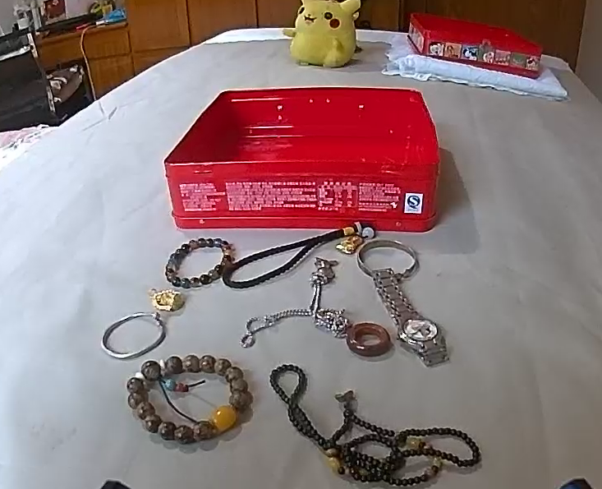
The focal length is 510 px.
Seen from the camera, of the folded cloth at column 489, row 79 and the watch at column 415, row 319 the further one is the folded cloth.
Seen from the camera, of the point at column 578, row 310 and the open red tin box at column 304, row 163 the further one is the open red tin box at column 304, row 163.
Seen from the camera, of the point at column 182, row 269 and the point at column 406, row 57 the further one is the point at column 406, row 57.
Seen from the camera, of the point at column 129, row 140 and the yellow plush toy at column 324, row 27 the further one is the yellow plush toy at column 324, row 27.
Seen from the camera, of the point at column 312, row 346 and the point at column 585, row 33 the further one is the point at column 585, row 33.
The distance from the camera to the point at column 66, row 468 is 10.3 in.
